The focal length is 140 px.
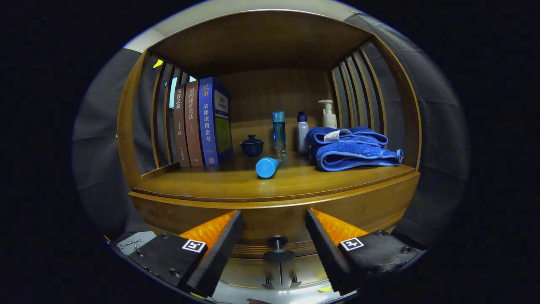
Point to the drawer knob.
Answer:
(278, 249)

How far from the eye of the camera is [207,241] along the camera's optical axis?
7.6cm

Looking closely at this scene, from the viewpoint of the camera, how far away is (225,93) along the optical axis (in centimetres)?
41.0

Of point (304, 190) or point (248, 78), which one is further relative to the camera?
point (248, 78)

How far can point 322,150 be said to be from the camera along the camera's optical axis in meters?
0.233

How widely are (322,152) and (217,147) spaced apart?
26.7 centimetres

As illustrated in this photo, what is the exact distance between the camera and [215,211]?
13.7 centimetres

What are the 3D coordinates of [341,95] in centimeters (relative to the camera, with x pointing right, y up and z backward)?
(25.9, 27.6, -43.7)

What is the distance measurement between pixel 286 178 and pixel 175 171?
284 millimetres

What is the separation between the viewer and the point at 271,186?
18.2 centimetres

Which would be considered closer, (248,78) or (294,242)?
(294,242)

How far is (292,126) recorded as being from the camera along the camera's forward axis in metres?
0.509

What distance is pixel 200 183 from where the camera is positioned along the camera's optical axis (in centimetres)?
20.5

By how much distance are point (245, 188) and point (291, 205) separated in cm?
7.4

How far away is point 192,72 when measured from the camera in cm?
34.1

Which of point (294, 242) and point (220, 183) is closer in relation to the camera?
point (294, 242)

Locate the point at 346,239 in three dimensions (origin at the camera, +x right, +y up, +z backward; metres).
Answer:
(0.053, -0.069, -0.074)

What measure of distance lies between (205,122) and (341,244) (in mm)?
377
